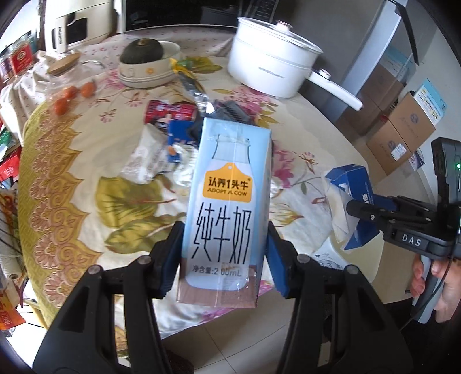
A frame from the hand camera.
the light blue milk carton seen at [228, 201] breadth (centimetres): 5
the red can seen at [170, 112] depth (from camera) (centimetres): 25
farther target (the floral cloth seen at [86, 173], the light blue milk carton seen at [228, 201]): floral cloth
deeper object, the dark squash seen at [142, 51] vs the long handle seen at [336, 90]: long handle
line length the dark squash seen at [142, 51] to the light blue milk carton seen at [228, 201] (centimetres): 38
